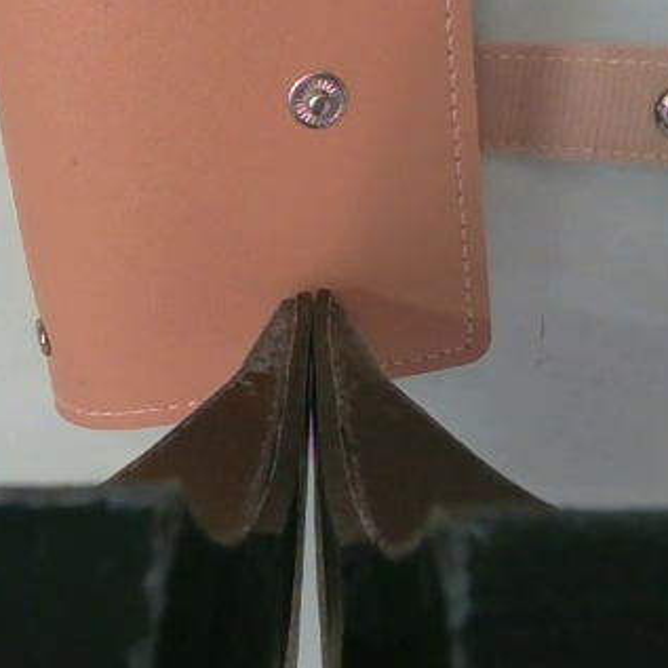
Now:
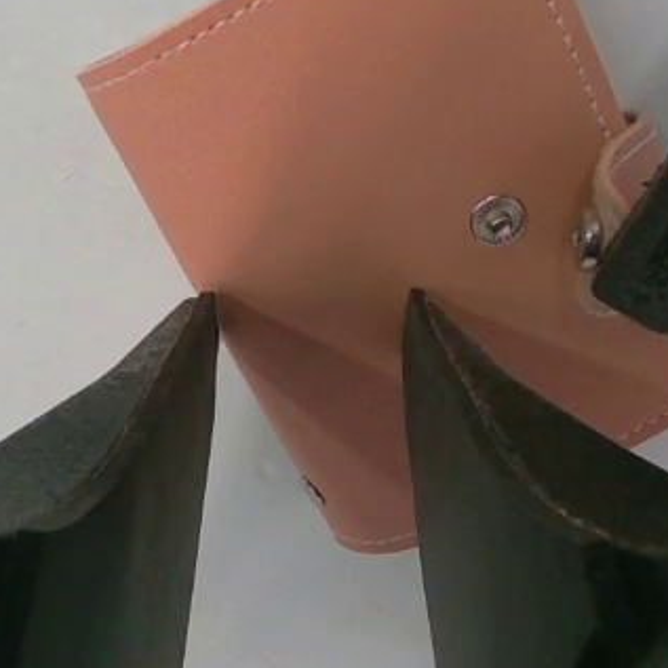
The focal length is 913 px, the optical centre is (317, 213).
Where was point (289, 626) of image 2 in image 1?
hidden
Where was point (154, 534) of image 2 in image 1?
on the gripper
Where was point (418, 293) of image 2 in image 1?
moved
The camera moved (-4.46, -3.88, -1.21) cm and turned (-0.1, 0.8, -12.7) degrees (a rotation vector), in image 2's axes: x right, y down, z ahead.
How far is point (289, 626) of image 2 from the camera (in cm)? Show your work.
Match in image 1: hidden, so can't triangulate
Depth by eye ~ 19.9 cm
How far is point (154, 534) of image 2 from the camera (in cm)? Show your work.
Match in image 1: it moves with the camera, so can't triangulate
Depth by eye ~ 8.8 cm
